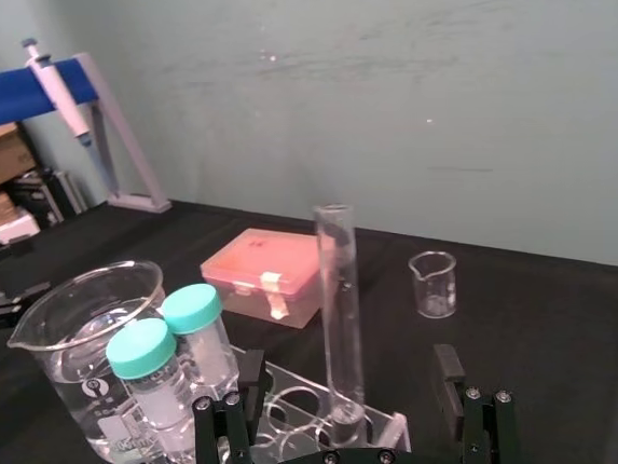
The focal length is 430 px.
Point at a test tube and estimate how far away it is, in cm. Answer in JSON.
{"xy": [333, 220], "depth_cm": 20.3}
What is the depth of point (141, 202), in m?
0.775
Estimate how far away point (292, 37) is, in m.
0.814
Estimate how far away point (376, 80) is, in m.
0.759
